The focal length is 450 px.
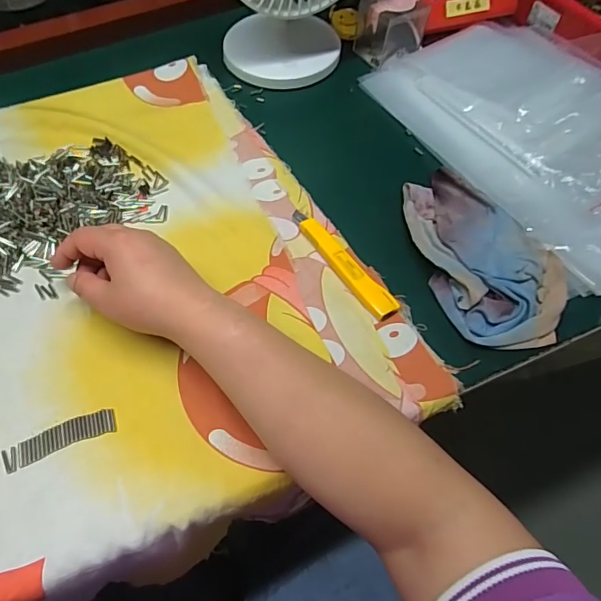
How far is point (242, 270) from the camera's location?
15.05 inches

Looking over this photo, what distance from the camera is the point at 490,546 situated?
0.24 meters

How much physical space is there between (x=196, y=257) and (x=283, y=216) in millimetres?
90

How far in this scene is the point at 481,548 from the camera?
0.24m

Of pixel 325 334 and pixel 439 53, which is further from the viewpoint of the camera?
pixel 439 53

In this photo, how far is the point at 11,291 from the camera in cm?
35.3

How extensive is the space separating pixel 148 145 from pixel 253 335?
277mm

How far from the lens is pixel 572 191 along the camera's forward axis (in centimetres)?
43.6

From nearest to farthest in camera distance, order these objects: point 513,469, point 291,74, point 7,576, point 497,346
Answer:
point 7,576 → point 497,346 → point 291,74 → point 513,469

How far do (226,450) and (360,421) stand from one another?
0.321 ft

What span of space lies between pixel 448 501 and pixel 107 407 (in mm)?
231

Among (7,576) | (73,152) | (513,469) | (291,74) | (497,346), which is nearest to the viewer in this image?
(7,576)

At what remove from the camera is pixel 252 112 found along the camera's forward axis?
49.4cm

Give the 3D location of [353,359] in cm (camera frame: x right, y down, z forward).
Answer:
(3.8, 4.6, 34.9)

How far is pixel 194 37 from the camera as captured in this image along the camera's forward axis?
544 millimetres

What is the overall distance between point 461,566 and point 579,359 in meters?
0.73

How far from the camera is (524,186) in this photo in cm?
44.7

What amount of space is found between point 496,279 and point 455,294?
3.6cm

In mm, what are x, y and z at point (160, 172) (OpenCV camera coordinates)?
(-141, -125, 438)

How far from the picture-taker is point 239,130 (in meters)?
0.48

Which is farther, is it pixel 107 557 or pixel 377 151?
pixel 377 151

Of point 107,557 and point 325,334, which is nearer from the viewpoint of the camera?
point 107,557

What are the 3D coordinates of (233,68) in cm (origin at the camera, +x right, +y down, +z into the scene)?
(-8.1, -26.4, 52.6)
